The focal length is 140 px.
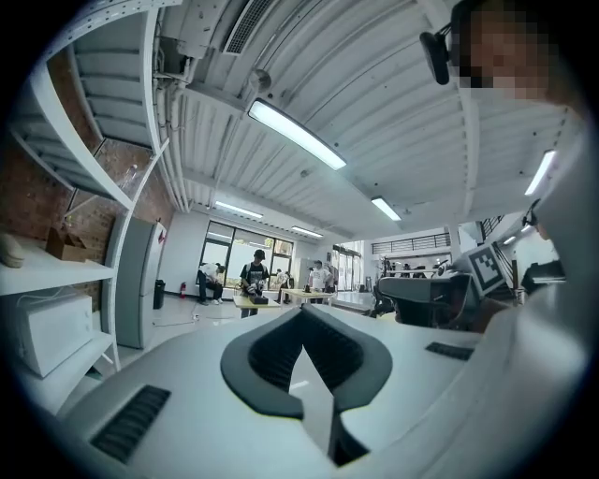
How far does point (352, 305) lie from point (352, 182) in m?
3.58

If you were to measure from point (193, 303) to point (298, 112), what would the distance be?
156.61 inches

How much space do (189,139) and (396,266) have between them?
519.4 centimetres

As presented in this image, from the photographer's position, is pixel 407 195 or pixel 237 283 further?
pixel 237 283

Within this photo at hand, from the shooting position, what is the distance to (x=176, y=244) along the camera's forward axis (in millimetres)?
3011

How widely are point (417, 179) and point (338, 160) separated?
1588 millimetres

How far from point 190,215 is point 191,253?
1050mm

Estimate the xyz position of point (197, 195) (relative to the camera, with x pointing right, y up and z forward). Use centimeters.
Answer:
(-261.5, 111.6, 299.8)

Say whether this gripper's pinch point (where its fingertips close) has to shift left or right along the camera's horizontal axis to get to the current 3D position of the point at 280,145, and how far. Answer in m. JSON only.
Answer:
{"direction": "left", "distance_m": 0.299}

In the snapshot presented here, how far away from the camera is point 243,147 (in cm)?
170.4

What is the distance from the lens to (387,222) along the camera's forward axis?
352.5 centimetres

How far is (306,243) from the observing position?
5.32 metres

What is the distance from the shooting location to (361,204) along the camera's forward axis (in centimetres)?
287.9

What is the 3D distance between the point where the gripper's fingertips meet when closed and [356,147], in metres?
2.04

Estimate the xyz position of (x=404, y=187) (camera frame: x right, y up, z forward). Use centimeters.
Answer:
(184.0, 94.8, 212.2)

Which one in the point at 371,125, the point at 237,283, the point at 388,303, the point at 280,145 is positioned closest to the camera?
the point at 371,125

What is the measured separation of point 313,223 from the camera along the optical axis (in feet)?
12.84

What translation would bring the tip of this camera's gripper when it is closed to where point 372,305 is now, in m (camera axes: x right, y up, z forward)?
(2.214, -2.025, 3.885)

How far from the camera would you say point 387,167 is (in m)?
1.80

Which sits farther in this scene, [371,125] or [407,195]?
[407,195]

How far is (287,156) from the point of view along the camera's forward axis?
1868 millimetres

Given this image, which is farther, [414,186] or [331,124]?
[414,186]

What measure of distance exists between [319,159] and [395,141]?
1.01 metres

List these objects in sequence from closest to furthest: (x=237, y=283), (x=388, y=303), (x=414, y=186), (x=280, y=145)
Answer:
(x=280, y=145)
(x=414, y=186)
(x=388, y=303)
(x=237, y=283)

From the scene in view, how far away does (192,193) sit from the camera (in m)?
2.85

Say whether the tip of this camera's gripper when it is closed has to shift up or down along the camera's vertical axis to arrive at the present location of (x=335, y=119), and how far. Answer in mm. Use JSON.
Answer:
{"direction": "up", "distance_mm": 1378}

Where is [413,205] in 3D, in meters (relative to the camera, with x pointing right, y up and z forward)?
(2.420, 0.763, 2.571)
